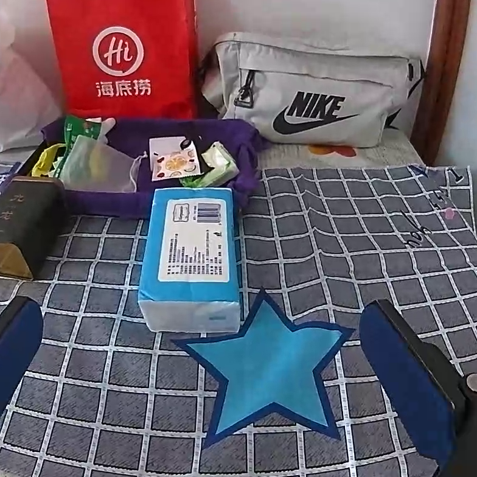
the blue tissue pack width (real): 8.7 centimetres.
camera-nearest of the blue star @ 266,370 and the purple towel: The blue star.
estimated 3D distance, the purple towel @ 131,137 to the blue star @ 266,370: 44.3 centimetres.
